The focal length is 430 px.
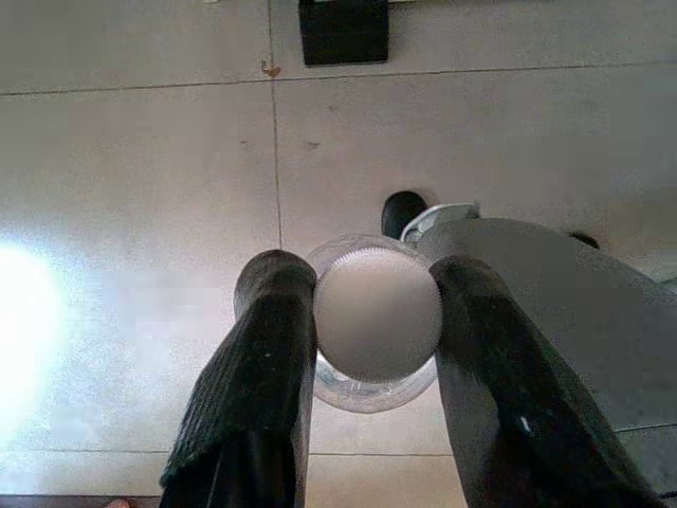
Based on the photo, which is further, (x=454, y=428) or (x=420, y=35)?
(x=420, y=35)

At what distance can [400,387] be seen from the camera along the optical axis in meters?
0.113

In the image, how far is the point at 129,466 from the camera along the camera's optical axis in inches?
28.42

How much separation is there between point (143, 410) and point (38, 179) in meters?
0.394

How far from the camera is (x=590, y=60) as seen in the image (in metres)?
0.583

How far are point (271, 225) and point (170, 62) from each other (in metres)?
0.267

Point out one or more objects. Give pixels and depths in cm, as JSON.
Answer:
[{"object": "pale cap", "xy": [378, 318], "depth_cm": 8.9}]

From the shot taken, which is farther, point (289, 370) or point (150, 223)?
point (150, 223)

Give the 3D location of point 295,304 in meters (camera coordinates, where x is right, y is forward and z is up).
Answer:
(-0.008, 0.077, -0.009)

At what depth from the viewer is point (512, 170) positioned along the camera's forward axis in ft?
1.998

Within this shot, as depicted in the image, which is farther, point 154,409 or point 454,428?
point 154,409

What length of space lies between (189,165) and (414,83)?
33.9 centimetres

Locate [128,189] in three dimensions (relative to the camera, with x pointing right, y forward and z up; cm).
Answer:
(-31.7, 63.7, 9.2)

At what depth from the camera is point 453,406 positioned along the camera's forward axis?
0.272 feet

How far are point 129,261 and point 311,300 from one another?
0.652 metres

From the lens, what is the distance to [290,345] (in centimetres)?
6.5

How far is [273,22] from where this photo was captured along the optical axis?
0.586 m

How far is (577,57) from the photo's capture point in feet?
1.909
